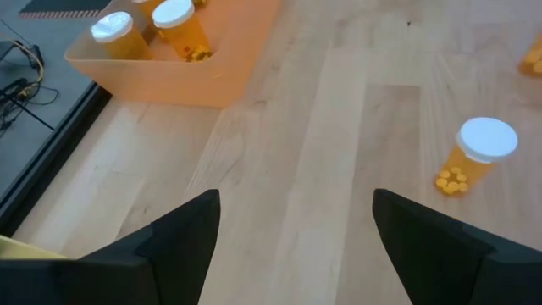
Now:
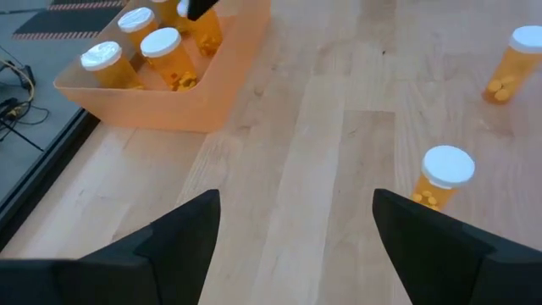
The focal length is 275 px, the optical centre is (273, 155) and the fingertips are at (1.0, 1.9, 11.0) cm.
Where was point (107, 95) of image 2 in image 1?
[120, 67]
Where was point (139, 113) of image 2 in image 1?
[152, 86]
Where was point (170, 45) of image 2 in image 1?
[183, 14]
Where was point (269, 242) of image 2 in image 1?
[287, 223]
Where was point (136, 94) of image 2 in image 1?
[150, 65]
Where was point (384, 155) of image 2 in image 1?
[409, 130]
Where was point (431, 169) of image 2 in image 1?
[468, 141]
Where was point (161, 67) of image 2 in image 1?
[173, 39]
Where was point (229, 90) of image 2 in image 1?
[245, 63]
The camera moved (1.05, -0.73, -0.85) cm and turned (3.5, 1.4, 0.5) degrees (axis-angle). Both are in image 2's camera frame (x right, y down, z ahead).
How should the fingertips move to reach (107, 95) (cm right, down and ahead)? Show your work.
Same point in image 1: (120, 67)
Lens distortion: small
Corrected for the turn = (120, 67) rotated by (-3.5, -1.4, -0.5) degrees = (113, 85)
Shift in y = 85 - 95 = -10 px
Pixels from centre = 85 - 155 = -70 px
Depth = (focal length * move down - pixels from centre * move ahead) / shift = (275 * (-0.73) - (-70) * (-0.85)) / (-10) = (-200.75 - 59.5) / (-10) = -260.25 / (-10) = 26.0 cm
Right of the camera = (x - centre x) * depth / focal length = (107 - 273) * 26.0 / 275 = -15.7 cm
Down from the camera = (y - centre y) * depth / focal length = (95 - 155) * 26.0 / 275 = -5.7 cm
Offset = (right, down, depth) - fingertips = (-15.7, -5.7, 26.0) - (1.0, 1.9, 11.0) = (-16.7, -7.6, 15.0) cm
If I closed now, would that point be between the fingertips? no
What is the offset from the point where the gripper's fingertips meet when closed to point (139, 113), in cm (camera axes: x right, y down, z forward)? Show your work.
Same point in image 1: (152, 86)
Lens distortion: small
Corrected for the turn = (152, 86) rotated by (-3.5, -1.4, -0.5) degrees = (145, 104)
Shift in y = 104 - 113 = -9 px, too small to triangulate
Estimated depth ≈ 28.7 cm
Right of the camera = (x - centre x) * depth / focal length = (139 - 273) * 28.7 / 275 = -14.0 cm
Down from the camera = (y - centre y) * depth / focal length = (113 - 155) * 28.7 / 275 = -4.4 cm
Offset = (right, down, depth) - fingertips = (-14.0, -4.4, 28.7) - (1.0, 1.9, 11.0) = (-15.0, -6.3, 17.7) cm
If I closed now, would that point be between the fingertips? no
